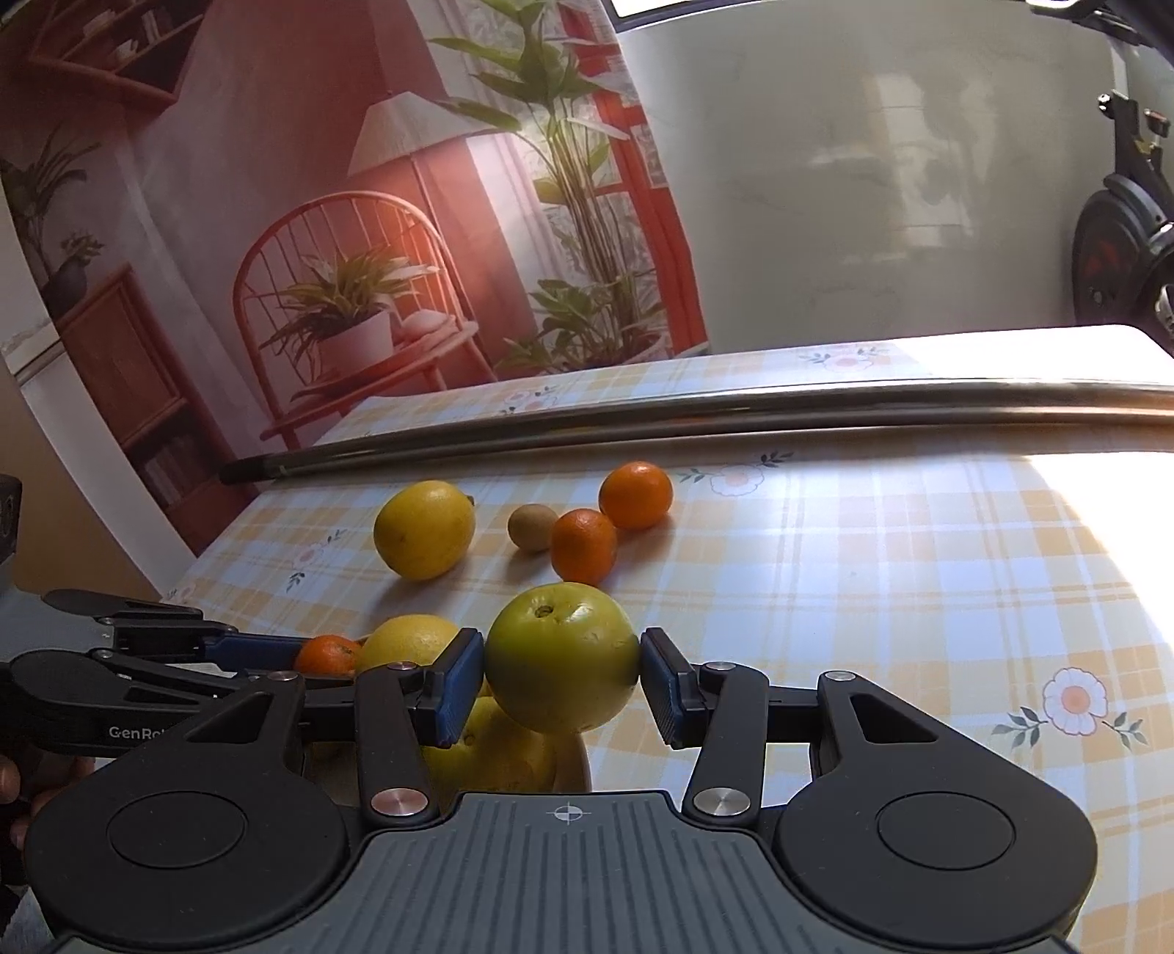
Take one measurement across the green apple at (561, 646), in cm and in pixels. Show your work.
Real span ≈ 4.0 cm
Endpoints: (561, 583), (561, 734)
Span in the image = 734 − 583 = 151 px
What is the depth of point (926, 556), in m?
0.210
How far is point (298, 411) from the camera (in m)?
0.943
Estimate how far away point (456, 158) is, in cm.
83.8
